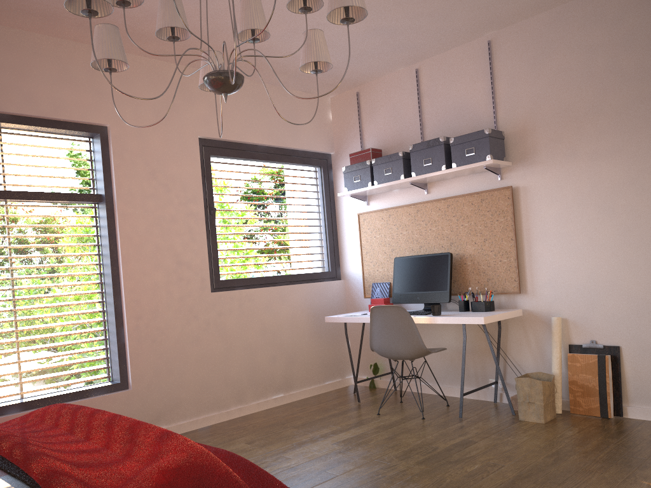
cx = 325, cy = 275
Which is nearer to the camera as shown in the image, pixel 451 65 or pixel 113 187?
pixel 113 187

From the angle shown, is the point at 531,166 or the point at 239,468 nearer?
the point at 239,468

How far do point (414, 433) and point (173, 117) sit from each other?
3.02 metres

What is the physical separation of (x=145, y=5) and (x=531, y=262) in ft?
10.6

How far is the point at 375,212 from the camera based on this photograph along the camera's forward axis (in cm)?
530

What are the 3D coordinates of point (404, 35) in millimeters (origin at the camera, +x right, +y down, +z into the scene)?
(602, -1833, 4315)

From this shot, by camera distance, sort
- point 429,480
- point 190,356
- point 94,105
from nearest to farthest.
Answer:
point 429,480 → point 94,105 → point 190,356

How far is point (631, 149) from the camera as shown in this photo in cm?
373

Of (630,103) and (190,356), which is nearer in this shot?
(630,103)

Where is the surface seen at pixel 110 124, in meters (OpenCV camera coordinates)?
(-1.57, -1.09, 4.10)

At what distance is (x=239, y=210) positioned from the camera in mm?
4950

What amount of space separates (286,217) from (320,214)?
44 centimetres

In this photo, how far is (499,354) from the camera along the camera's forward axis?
4.45 meters

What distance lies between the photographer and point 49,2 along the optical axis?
3396mm

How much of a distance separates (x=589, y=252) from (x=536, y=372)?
932 mm

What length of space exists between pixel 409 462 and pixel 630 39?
307cm

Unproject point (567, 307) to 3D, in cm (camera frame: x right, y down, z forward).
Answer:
(176, 24, 410)

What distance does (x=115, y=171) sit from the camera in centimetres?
411

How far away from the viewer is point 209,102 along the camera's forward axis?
15.4ft

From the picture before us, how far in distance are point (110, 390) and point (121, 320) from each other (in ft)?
1.66

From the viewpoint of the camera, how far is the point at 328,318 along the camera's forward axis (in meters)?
5.05

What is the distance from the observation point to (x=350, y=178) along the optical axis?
5170mm

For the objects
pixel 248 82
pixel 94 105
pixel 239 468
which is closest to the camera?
pixel 239 468
